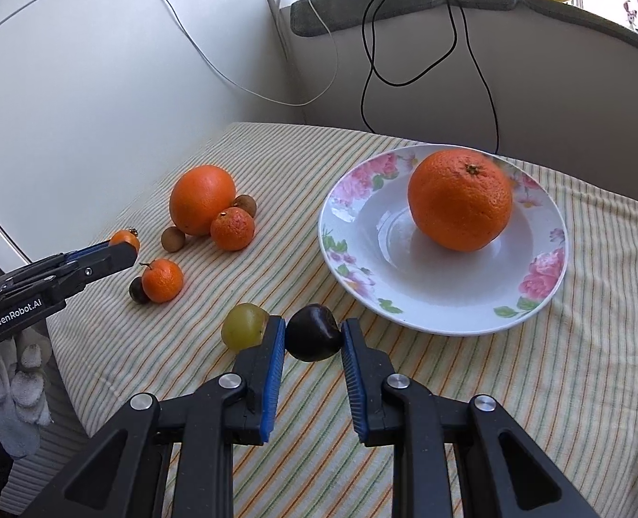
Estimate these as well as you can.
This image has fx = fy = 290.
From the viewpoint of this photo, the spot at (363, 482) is 11 centimeters away.
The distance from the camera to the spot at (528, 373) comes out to 13 centimeters.
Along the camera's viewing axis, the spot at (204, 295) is 22 centimeters out.
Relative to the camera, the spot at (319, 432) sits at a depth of 14 centimeters.
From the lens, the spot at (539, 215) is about 16 centimeters away.
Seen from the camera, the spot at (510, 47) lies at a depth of 27 centimeters.
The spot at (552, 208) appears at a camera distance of 16 centimeters.
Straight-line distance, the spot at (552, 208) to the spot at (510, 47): 32 centimeters.
